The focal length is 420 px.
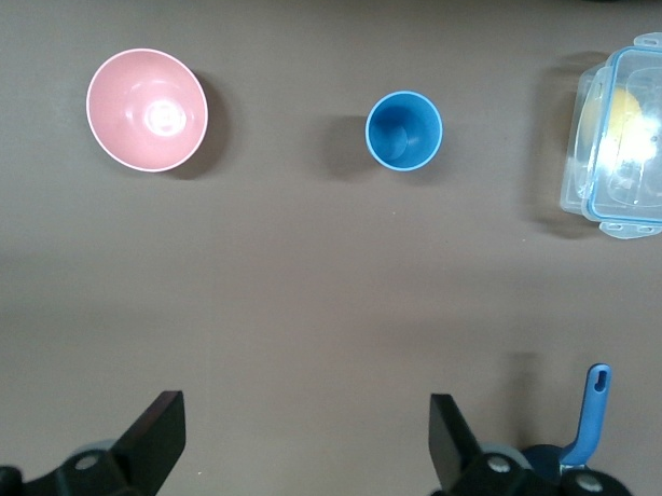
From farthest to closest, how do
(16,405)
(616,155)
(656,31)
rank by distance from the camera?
(16,405), (656,31), (616,155)

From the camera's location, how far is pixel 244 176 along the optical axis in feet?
1.804

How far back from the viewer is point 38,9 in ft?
1.670

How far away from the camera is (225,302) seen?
22.63 inches

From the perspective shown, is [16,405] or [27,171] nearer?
[27,171]

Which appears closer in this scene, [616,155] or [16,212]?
[616,155]

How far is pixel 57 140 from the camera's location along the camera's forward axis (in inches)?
21.02

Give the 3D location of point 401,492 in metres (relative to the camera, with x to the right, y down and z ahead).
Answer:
(0.109, 0.377, 0.635)

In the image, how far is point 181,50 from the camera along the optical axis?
52.2cm

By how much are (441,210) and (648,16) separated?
36.8 cm

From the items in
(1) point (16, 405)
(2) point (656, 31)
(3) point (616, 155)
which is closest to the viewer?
(3) point (616, 155)

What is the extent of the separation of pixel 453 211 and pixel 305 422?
0.369m

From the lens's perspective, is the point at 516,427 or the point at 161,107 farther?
the point at 516,427

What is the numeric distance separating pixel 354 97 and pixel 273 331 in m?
0.333

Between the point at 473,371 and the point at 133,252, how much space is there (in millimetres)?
508

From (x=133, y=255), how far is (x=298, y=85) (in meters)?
0.312

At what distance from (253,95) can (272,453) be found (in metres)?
0.506

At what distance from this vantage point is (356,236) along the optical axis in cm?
56.8

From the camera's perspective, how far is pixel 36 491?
0.334ft

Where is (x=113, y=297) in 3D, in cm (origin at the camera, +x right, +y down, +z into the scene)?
(-29.4, 6.7, 56.8)

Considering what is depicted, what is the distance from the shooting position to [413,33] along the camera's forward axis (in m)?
0.530

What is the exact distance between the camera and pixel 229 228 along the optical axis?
55.9cm

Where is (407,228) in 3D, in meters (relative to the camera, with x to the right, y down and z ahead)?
(0.104, -0.027, 0.569)
